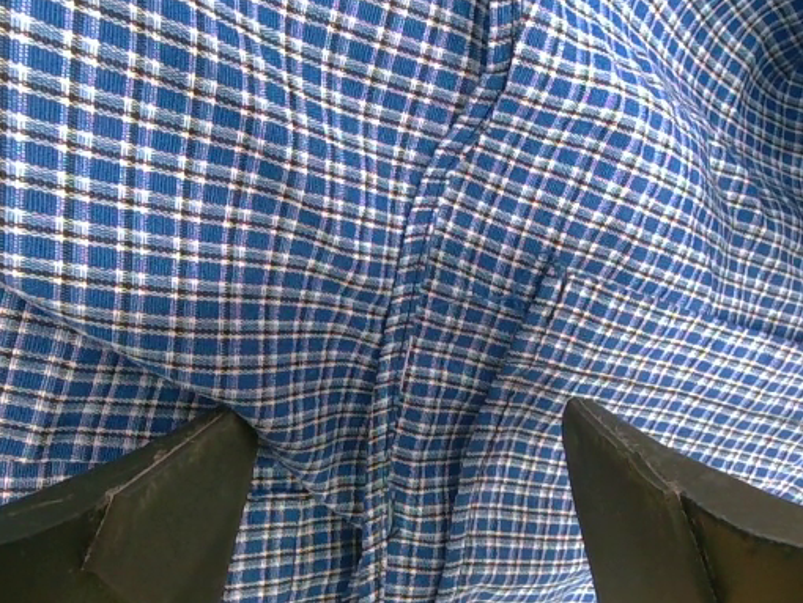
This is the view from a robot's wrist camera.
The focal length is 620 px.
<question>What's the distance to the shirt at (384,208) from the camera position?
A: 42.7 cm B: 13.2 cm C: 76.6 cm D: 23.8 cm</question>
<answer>B</answer>
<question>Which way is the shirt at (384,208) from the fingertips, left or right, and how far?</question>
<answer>0.4 cm to the left</answer>
